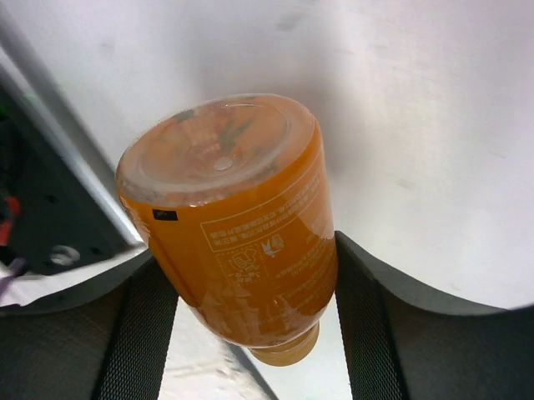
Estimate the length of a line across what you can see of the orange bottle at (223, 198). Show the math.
Physical size ≈ 8.8 cm
Edges: (211, 101), (242, 345)
Size in pixels = sqrt((242 - 211)^2 + (345 - 101)^2) = 246 px
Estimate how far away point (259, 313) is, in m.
0.100
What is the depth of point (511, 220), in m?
0.173
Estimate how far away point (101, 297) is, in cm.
7.9
